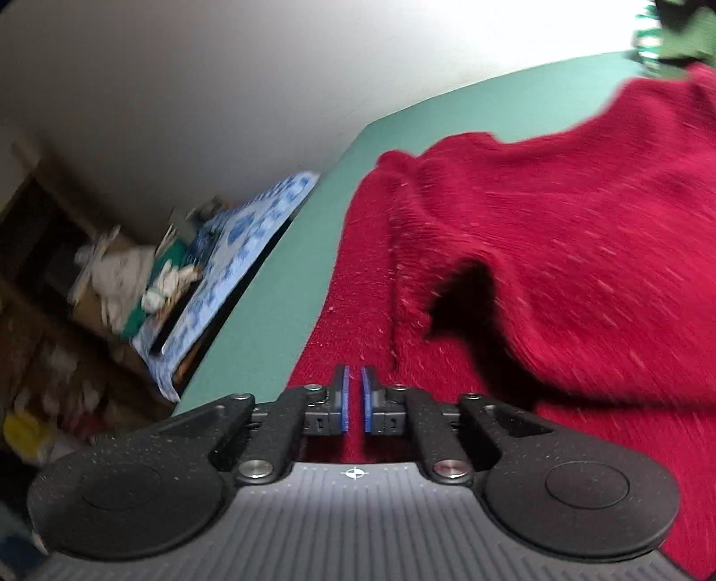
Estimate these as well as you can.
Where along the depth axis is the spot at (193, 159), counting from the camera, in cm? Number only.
75.2
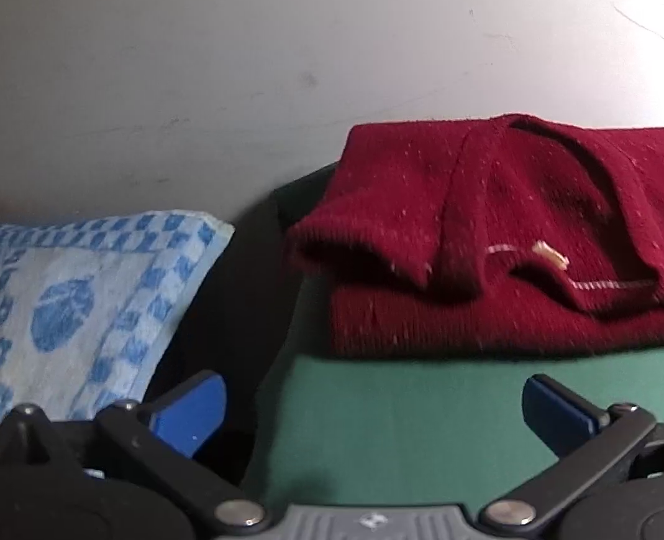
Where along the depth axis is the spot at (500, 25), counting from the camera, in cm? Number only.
30.7
